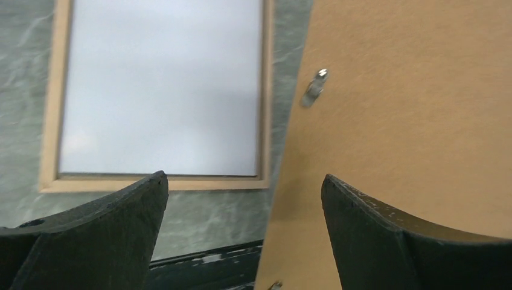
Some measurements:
the plain brown backing board at (404,127) axial distance ahead of gripper (mm):
29
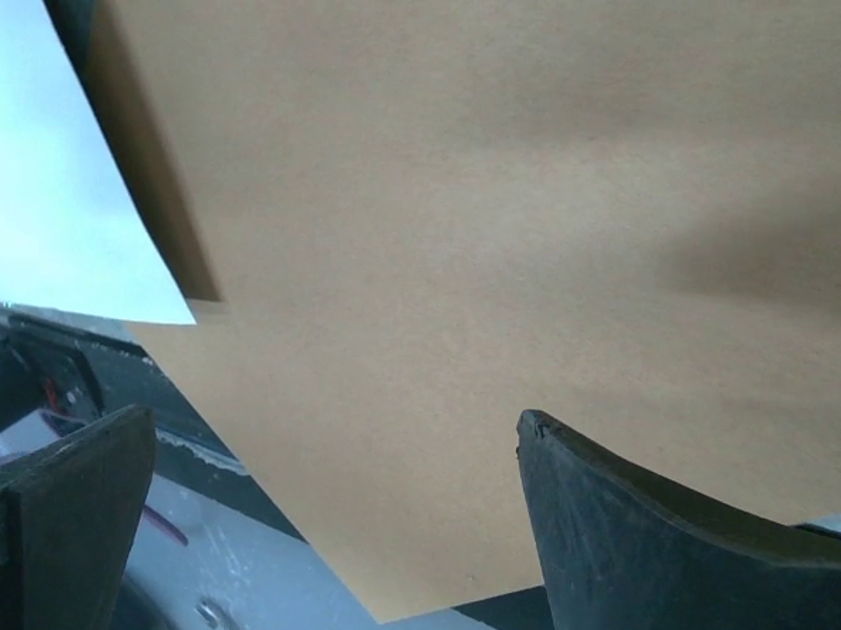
the brown backing board at (583,210) axial distance ahead of gripper (mm):
58
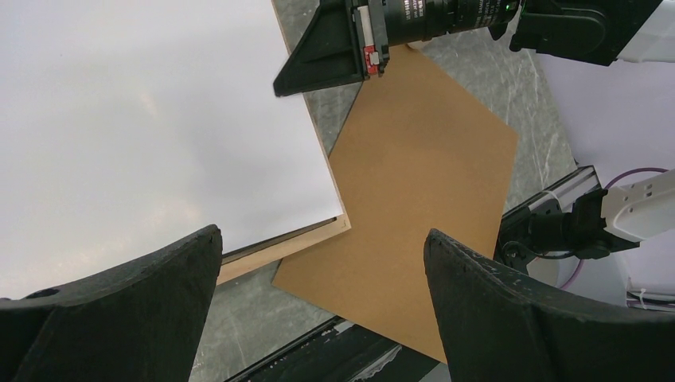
the white sheet at (155,146) axial distance ahead of gripper (mm):
160
